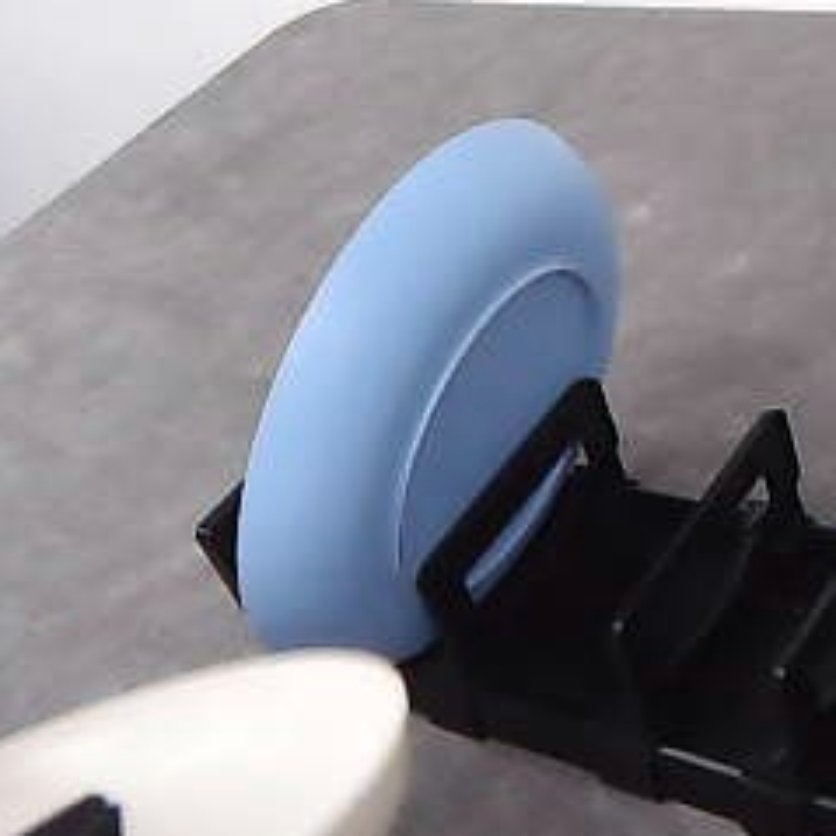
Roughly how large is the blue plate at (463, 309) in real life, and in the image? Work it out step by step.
True size: about 18.3 cm
Opposite edges: (263, 638), (572, 151)
Size in the image = sqrt((572 - 263)^2 + (638 - 151)^2) = 577 px
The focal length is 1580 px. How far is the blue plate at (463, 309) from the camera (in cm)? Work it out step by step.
Distance = focal length * true size / size in the image = 1580 * 18.3 / 577 = 50.1 cm
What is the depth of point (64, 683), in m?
0.643
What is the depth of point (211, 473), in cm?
72.4
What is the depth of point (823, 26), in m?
0.876
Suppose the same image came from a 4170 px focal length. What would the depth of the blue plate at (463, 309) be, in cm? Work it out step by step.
Distance = focal length * true size / size in the image = 4170 * 18.3 / 577 = 132.3 cm
